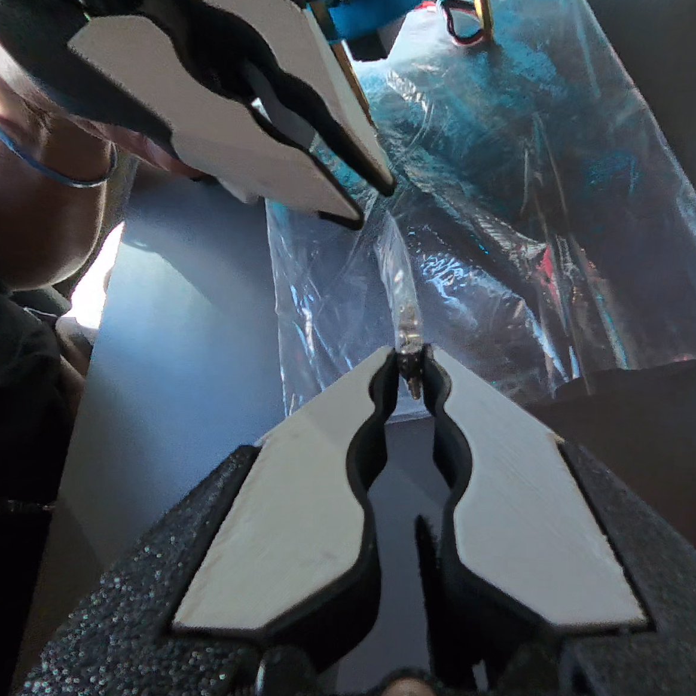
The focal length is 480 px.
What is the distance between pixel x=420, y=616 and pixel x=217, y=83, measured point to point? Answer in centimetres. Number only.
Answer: 21.7
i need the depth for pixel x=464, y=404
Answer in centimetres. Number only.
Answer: 10.3
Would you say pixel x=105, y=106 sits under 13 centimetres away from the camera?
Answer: Nope
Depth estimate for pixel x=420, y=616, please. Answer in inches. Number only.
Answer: 5.7
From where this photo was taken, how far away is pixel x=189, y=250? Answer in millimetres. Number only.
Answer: 279
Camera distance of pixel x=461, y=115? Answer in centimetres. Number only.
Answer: 23.6
